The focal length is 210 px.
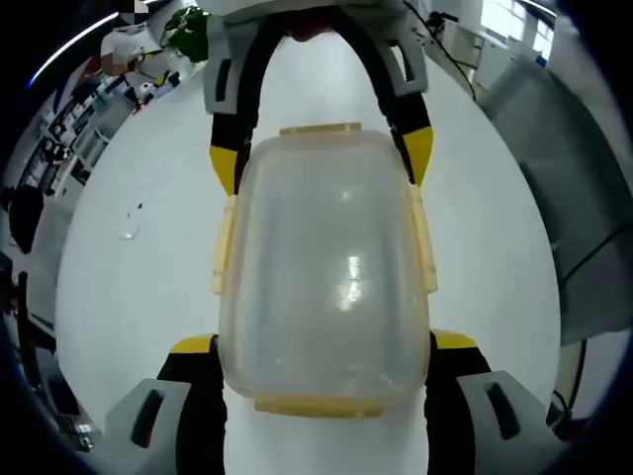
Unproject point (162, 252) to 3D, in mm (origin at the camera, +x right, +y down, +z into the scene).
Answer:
(-191, 17, 198)

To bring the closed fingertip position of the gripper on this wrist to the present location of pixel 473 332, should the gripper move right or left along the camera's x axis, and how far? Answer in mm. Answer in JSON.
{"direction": "right", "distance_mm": 137}

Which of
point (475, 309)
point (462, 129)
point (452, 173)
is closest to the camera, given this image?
point (475, 309)

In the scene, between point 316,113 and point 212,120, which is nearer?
point 316,113

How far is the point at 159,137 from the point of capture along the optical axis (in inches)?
12.30

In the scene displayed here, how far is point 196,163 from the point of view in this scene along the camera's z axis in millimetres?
248

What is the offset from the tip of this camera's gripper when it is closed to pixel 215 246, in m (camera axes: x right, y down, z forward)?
(-0.105, -0.042, 0.068)

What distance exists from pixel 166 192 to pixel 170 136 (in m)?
0.173

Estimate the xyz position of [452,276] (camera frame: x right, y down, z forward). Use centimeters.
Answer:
(11.6, 3.4, 15.9)

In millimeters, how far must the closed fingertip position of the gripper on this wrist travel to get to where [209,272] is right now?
124

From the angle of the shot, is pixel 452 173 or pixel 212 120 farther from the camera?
pixel 212 120

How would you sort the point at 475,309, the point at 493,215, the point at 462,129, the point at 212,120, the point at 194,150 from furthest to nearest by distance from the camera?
1. the point at 212,120
2. the point at 194,150
3. the point at 462,129
4. the point at 493,215
5. the point at 475,309

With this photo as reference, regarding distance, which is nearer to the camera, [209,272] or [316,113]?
[209,272]

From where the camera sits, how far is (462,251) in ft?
0.544

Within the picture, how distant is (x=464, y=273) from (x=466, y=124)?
0.244 m

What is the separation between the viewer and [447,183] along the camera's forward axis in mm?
195

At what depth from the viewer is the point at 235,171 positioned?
126mm

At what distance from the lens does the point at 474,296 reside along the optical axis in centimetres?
14.9

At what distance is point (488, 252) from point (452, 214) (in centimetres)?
5.6

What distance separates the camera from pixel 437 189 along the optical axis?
0.634 ft

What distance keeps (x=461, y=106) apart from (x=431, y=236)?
0.935 feet

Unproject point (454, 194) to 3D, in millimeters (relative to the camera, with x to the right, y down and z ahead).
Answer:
(142, -47, 189)

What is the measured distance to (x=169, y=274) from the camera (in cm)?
18.6

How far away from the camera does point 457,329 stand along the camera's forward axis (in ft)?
0.462

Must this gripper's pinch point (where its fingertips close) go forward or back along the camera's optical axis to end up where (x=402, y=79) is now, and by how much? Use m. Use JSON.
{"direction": "back", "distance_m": 0.039}

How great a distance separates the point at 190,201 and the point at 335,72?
0.347m
